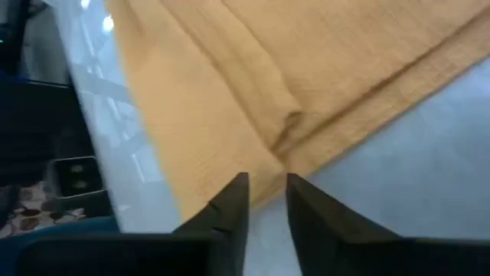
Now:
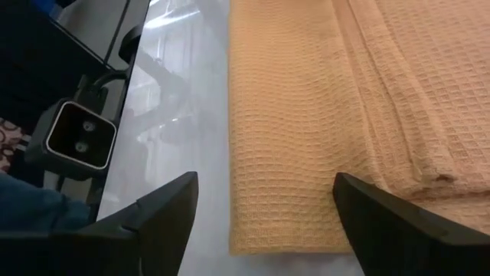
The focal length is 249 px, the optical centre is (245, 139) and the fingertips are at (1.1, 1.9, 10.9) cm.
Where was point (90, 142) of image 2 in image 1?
[84, 179]
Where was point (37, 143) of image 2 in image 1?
[53, 197]
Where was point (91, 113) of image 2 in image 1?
[73, 158]
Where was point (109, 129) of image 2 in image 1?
[91, 162]
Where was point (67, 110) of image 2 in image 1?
[57, 165]
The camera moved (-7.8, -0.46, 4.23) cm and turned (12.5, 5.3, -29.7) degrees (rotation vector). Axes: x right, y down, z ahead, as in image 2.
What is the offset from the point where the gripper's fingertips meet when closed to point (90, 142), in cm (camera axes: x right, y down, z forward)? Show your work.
Match in image 1: (84, 179)
Lens distortion: small
Without the rotation = (84, 179) rotated by (-12.5, -5.3, 29.7) degrees = (33, 138)
Shift in x = 33 - 90 = -57 px
Pixels from centre = 33 - 245 = -212 px
Depth = (focal length × move right - pixels from centre × move ahead) / shift = (249 × (-7.8) - (-212) × 4.23) / (-57) = (-1942.2 - (-896.76)) / (-57) = -1045.44 / (-57) = 18.3 cm
Right of the camera = (x - centre x) × depth / focal length = (90 - 245) × 18.3 / 249 = -11.4 cm
Down from the camera = (y - centre y) × depth / focal length = (142 - 139) × 18.3 / 249 = 0.2 cm
From the fingertips = (right, down, depth) - fingertips = (-11.4, 0.2, 18.3) - (1.1, 1.9, 10.9) = (-12.5, -1.7, 7.4) cm
Is that point where the fingertips would close? no
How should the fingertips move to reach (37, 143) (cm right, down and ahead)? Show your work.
Match in image 1: (53, 197)
Lens distortion: small
Without the rotation = (53, 197) rotated by (-12.5, -5.3, 29.7) degrees = (-12, 137)
Shift in x = -12 - 37 = -49 px
Pixels from centre = -12 - 245 = -257 px
Depth = (focal length × move right - pixels from centre × move ahead) / shift = (249 × (-7.8) - (-257) × 4.23) / (-49) = (-1942.2 - (-1087.11)) / (-49) = -855.09 / (-49) = 17.5 cm
Right of the camera ≈ -14.9 cm
Down from the camera ≈ 0.3 cm
From the fingertips = (right, down, depth) - fingertips = (-14.9, 0.3, 17.5) - (1.1, 1.9, 10.9) = (-16.0, -1.6, 6.6) cm
Is that point where the fingertips would close? no
